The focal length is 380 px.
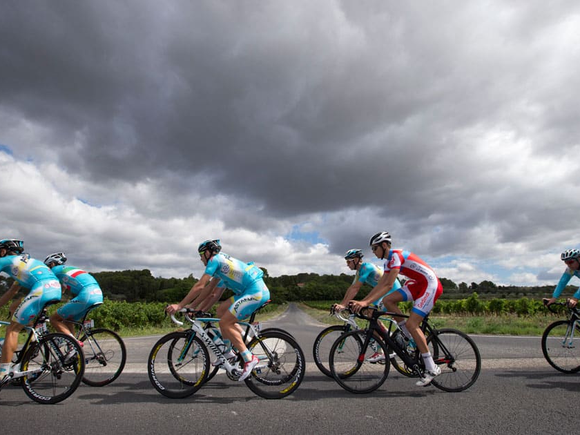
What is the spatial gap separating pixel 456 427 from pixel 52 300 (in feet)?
17.1

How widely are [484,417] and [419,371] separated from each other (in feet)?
3.94

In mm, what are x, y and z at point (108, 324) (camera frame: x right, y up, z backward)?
(-12137, -7150, -24908)

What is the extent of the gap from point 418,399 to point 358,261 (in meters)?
3.24

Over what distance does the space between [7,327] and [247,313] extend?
10.4 ft

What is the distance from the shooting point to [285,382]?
4.95 metres

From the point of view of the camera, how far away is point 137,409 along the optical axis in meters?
4.24

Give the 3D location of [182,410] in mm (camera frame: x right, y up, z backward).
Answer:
(-1207, -2174, -4215)

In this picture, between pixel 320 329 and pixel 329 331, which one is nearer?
pixel 329 331

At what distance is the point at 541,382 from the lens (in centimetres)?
537

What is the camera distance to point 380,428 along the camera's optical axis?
359 cm

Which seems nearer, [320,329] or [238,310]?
[238,310]

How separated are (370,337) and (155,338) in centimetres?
998

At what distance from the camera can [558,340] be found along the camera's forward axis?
254 inches

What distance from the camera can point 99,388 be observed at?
208 inches

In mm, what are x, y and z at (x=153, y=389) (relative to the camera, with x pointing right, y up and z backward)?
(-1890, -2393, -5187)

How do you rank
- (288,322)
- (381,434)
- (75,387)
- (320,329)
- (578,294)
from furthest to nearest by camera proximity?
(288,322), (320,329), (578,294), (75,387), (381,434)

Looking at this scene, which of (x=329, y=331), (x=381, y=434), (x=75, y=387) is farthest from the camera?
(x=329, y=331)

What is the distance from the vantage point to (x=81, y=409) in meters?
4.31

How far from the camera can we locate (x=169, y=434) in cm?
346

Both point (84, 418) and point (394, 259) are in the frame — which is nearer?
point (84, 418)

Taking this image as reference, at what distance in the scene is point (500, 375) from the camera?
574 centimetres

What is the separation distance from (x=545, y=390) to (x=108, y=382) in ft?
19.4
